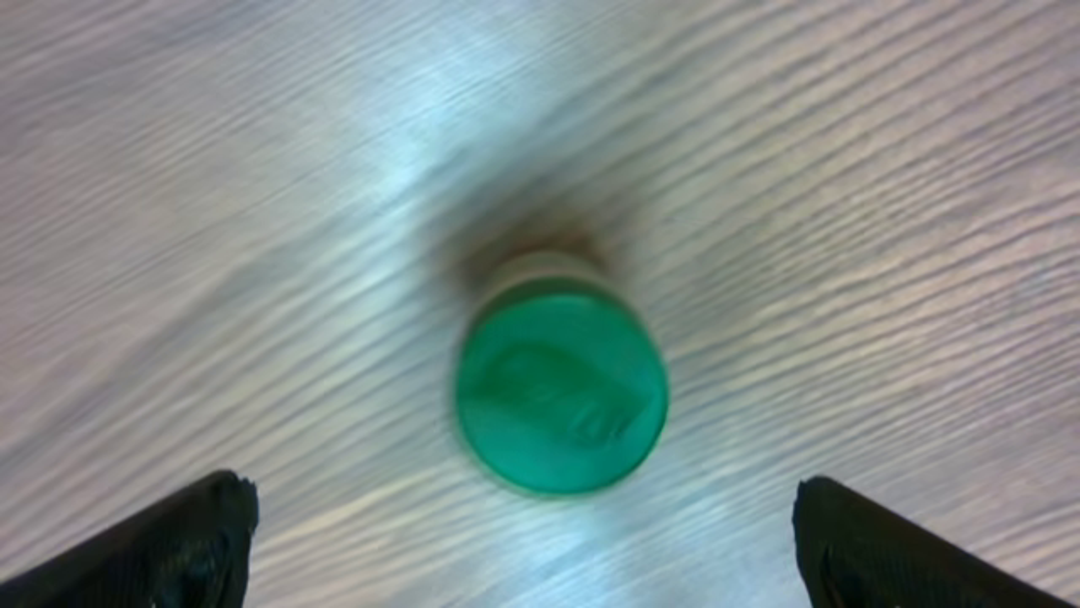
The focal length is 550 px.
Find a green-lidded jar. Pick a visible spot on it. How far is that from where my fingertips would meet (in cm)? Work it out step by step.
Where the fingertips would meet: pixel (534, 502), depth ≈ 9.5 cm
Green-lidded jar: pixel (561, 387), depth ≈ 16.0 cm
Forward = object depth − fingertip depth = 16.0 − 9.5 = 6.5 cm
Right of the fingertips ≈ 0.8 cm
Down from the fingertips ≈ -1.0 cm
Straight-line distance = √(forward² + right² + down²) = √(6.5² + 0.8² + (-1.0)²) = 6.6 cm
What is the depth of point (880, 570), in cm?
7.3
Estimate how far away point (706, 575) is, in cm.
27.6
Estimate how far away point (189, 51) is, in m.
0.21
